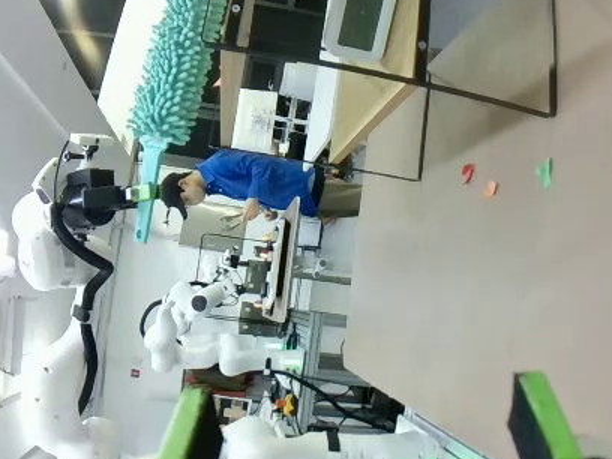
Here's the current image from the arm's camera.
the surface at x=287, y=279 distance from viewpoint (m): 2.455
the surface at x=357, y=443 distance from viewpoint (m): 1.017
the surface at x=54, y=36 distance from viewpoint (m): 3.309
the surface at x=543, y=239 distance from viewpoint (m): 0.508
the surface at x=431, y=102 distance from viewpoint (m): 0.899
